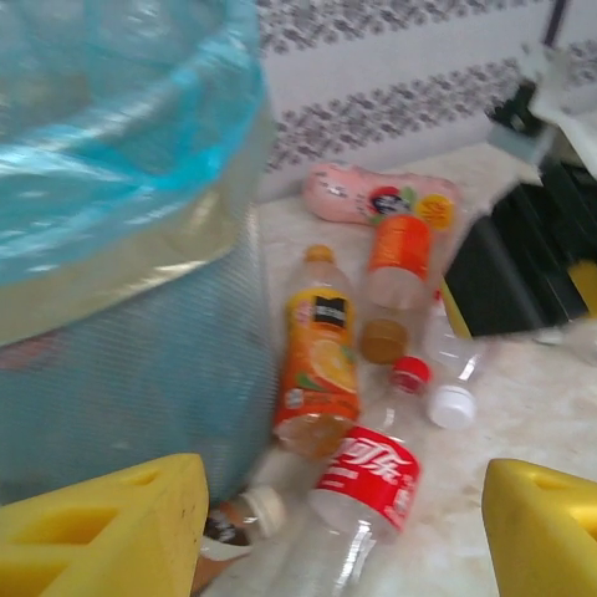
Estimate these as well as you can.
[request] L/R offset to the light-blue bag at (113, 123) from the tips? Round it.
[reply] Just about 7 cm to the left.
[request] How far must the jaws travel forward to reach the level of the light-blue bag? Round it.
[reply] Close to 8 cm.
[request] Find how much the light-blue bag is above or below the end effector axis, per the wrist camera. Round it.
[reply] You need 6 cm up.
